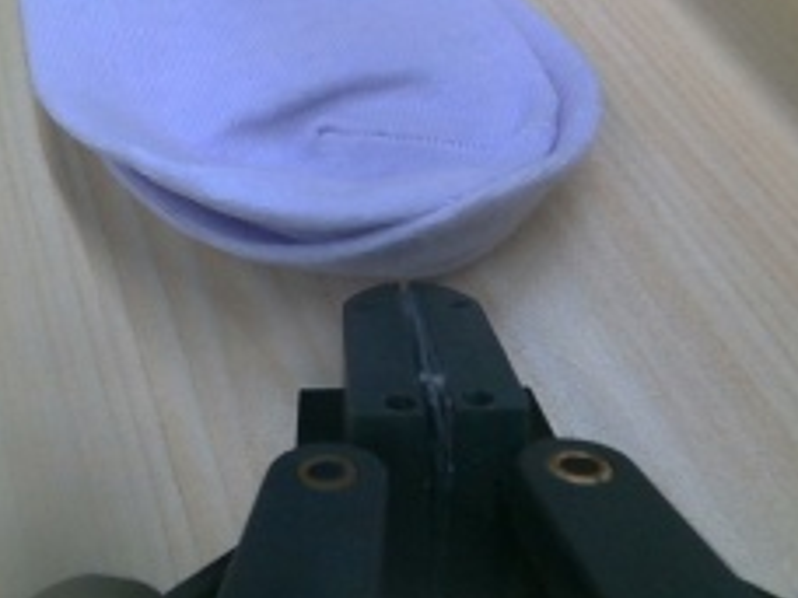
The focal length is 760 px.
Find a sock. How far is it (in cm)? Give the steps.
Position in the image: (316, 85)
Endpoints: (36, 80), (593, 80)
Apparent span = 593 − 36 = 557 px
Physical span ≈ 9.5 cm
Distance = focal length × physical span / apparent span = 760 × 9.5 / 557 = 13.0 cm
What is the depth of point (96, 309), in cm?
12.5
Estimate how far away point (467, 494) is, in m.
0.07
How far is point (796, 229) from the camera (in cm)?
12.2
